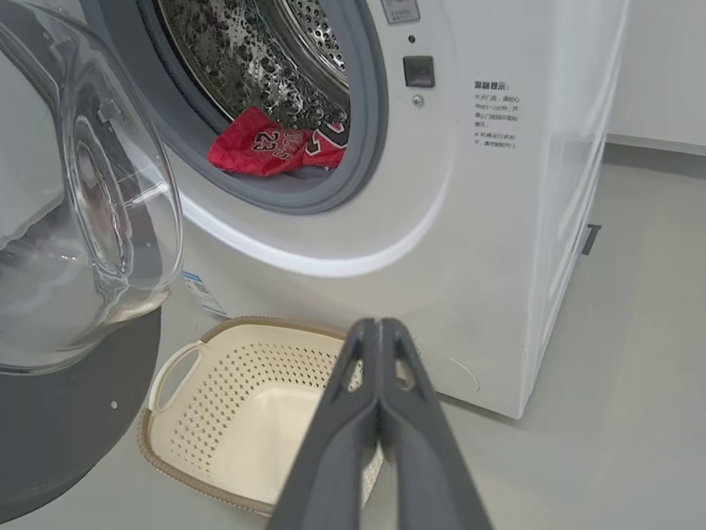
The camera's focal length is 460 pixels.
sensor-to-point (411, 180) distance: 411 mm
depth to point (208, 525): 553 mm
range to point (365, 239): 489 mm
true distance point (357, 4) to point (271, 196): 238 mm
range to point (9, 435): 266 mm
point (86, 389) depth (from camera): 331 mm
